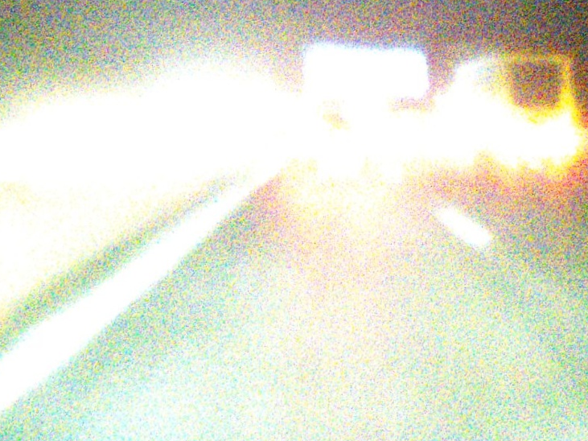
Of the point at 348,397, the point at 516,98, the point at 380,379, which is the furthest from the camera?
the point at 516,98

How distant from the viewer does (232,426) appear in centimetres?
666

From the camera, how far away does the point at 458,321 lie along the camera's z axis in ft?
32.6

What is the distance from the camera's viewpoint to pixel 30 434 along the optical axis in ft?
21.3

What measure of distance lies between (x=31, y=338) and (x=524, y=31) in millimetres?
40221

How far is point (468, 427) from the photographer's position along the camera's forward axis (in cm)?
656

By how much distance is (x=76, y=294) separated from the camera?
1139cm

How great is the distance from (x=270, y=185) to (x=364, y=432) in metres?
22.4

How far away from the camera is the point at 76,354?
873cm

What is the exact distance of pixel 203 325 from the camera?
9.78 meters

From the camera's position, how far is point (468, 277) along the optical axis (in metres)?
12.7

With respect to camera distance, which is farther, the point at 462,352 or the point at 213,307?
the point at 213,307

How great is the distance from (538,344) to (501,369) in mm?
1139

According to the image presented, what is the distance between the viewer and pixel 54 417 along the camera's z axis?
687cm

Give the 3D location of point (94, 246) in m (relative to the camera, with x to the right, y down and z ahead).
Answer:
(-2.29, 0.28, 15.17)

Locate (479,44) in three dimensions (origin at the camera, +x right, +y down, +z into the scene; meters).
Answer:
(6.83, -6.15, 47.18)

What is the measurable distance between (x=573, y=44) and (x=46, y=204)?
36.5m

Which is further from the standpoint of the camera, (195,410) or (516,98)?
(516,98)

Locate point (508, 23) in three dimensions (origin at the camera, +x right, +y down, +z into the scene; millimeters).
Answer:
(7868, -6875, 47004)

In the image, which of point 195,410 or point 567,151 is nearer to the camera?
point 195,410

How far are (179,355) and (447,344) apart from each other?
1.85 m

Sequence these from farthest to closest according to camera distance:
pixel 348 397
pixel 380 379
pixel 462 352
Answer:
pixel 462 352, pixel 380 379, pixel 348 397

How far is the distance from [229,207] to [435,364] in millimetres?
14992
